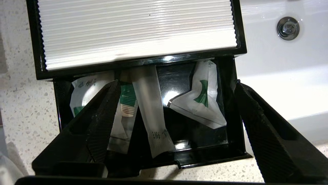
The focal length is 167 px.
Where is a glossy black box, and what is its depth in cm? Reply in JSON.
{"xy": [232, 108], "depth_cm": 20.8}
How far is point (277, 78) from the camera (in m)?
0.386
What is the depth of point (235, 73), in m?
0.196
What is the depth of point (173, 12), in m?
0.179
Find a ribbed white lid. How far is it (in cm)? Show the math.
Pixel: (138, 31)
Edge pixels: (42, 36), (233, 11)
Span in pixels = sqrt((233 - 42)^2 + (36 - 11)^2) = 193 px
True span: about 20.5 cm
Distance = focal length * true span / span in pixels = 167 * 20.5 / 193 = 17.7 cm
